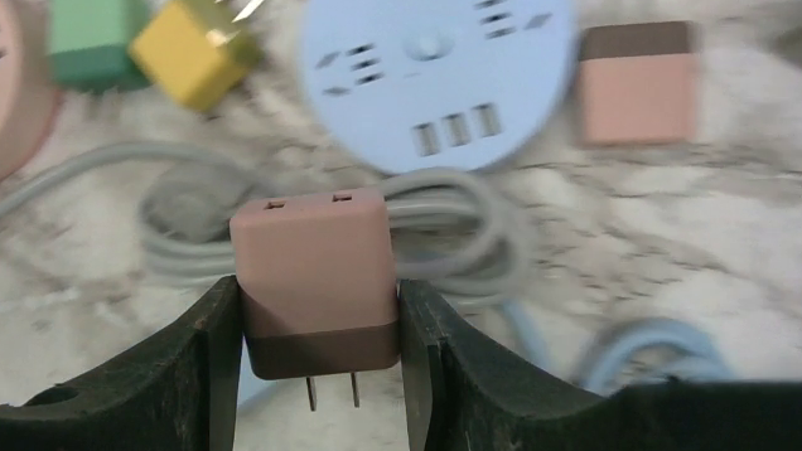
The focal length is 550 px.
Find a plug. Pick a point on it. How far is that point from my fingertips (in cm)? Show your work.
Where the fingertips would meet: at (325, 289), depth ≈ 14.9 cm
Plug: at (196, 51), depth ≈ 23.6 cm
Forward = object depth − fingertip depth = 23.6 − 14.9 = 8.7 cm
Right of the fingertips ≈ -6.0 cm
Down from the fingertips ≈ -9.2 cm
Distance = √(forward² + right² + down²) = √(8.7² + (-6.0)² + (-9.2)²) = 14.0 cm
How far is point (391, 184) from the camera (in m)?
0.213
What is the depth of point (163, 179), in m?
0.222
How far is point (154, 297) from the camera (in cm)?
26.7
